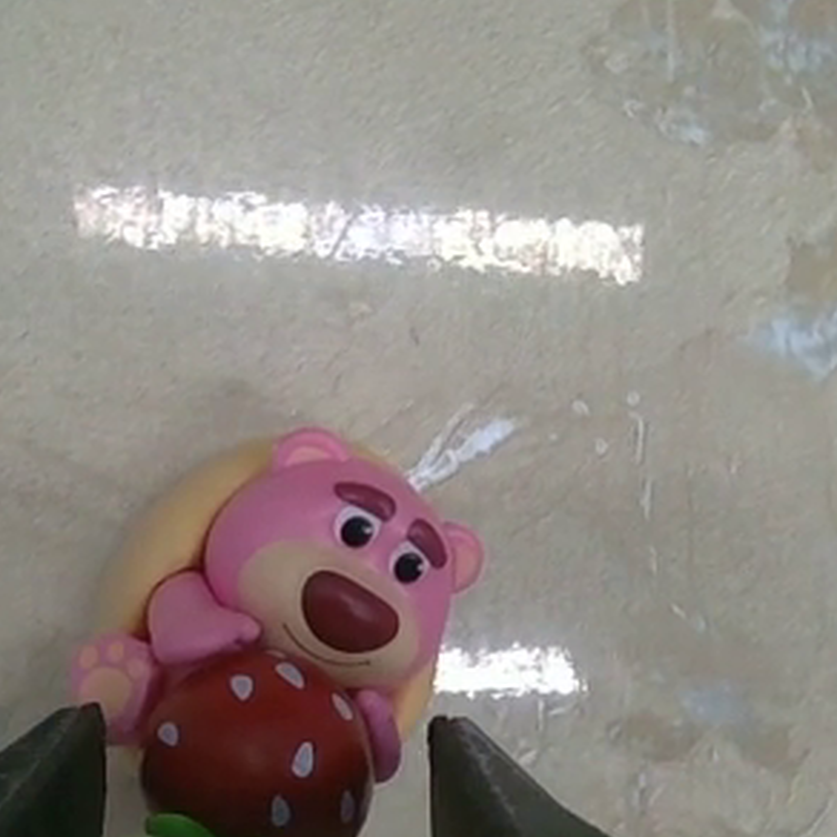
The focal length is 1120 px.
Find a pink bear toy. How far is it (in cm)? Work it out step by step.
Location: (328, 566)
Endpoints: (202, 550), (400, 737)
Apparent span = sqrt((400 - 202)**2 + (737 - 550)**2) = 272 px
Real span ~ 3.8 cm
Distance = focal length * real span / apparent span = 1120 * 3.8 / 272 = 15.6 cm
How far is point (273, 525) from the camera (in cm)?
15.1
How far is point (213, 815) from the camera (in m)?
0.136
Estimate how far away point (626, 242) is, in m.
0.191
